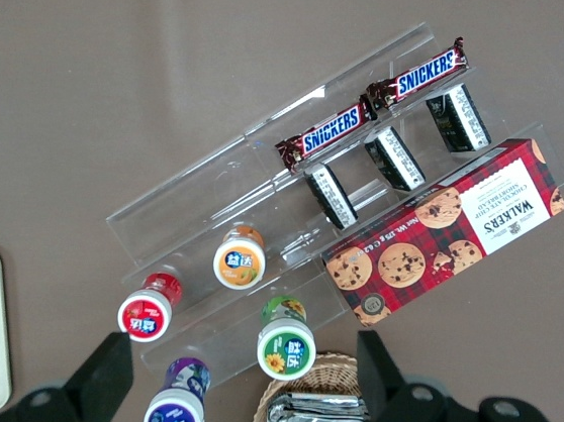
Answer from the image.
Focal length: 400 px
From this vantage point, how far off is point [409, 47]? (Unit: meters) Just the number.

0.550

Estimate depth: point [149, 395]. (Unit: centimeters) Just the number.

61.9

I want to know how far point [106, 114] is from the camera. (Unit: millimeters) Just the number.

551

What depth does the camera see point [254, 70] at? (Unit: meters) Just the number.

0.552

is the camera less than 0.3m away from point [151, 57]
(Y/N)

N

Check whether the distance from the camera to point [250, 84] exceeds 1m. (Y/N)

N

